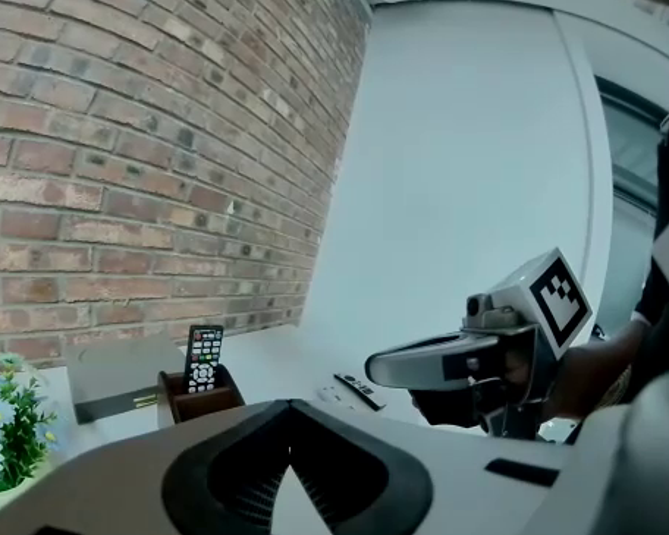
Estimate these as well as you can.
(1) How much more depth does the spot at pixel x=235, y=311 have than the spot at pixel x=418, y=361? (Unit: centimeters) Tell me briefly.
Solution: By about 50.2cm.
(2) What is the depth value of the container at x=197, y=397? (Unit: centimeters) Answer in a sentence.
Solution: That's 22.8cm.
(3) I'd like the distance from the camera to the spot at pixel x=140, y=241. (Unit: centimeters) Tell me briefly.
Solution: Somewhere near 35.3cm.
(4) between the spot at pixel x=486, y=258 and the spot at pixel x=153, y=289 which is further from camera
Tell me briefly.
Solution: Looks like the spot at pixel x=486, y=258.
(5) Given the spot at pixel x=367, y=159 and the spot at pixel x=327, y=100, return the one farther from the camera. Tell me briefly.
Solution: the spot at pixel x=367, y=159
